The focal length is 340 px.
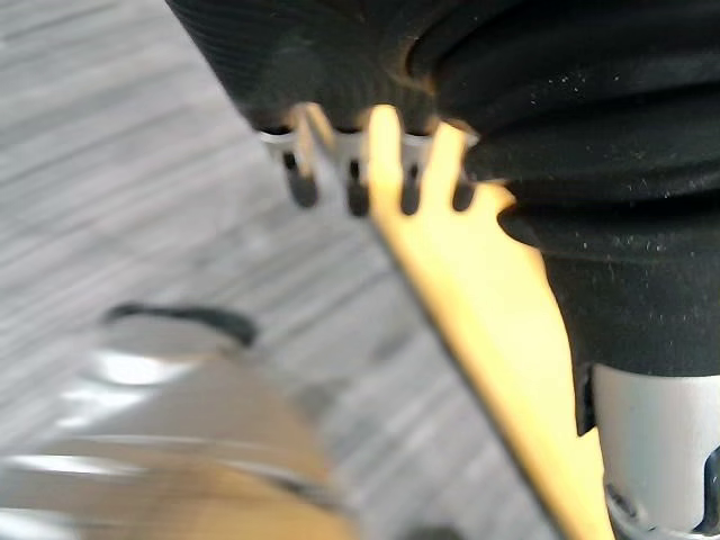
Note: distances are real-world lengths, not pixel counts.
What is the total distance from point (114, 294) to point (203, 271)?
113mm

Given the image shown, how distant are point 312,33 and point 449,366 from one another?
573mm

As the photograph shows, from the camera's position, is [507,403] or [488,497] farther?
[488,497]

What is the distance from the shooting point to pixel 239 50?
0.230 feet

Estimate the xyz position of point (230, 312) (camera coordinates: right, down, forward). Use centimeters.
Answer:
(-20.7, 4.7, 49.6)

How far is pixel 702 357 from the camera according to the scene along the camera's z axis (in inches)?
3.30

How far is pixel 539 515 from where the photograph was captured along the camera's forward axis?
601 millimetres

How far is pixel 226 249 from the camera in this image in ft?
1.650

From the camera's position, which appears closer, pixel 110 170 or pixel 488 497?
pixel 110 170

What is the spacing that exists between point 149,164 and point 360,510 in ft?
1.954

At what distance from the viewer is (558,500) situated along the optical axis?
0.432m

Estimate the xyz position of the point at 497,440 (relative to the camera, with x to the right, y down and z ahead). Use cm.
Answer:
(22.1, 27.9, 59.3)

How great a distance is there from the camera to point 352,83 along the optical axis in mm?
81

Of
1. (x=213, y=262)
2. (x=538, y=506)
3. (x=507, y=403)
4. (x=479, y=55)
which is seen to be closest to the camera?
(x=479, y=55)

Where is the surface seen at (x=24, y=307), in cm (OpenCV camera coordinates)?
(-43.9, 3.5, 42.3)

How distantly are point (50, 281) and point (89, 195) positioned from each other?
0.406ft

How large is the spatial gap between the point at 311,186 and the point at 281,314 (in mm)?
401

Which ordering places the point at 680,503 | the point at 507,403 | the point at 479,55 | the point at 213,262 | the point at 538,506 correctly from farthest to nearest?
the point at 538,506 → the point at 213,262 → the point at 507,403 → the point at 680,503 → the point at 479,55

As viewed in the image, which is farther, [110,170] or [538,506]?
[538,506]

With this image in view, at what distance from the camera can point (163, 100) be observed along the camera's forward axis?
49.4cm

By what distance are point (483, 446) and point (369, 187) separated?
587 mm

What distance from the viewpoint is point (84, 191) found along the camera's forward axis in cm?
45.6

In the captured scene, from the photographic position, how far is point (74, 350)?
434mm
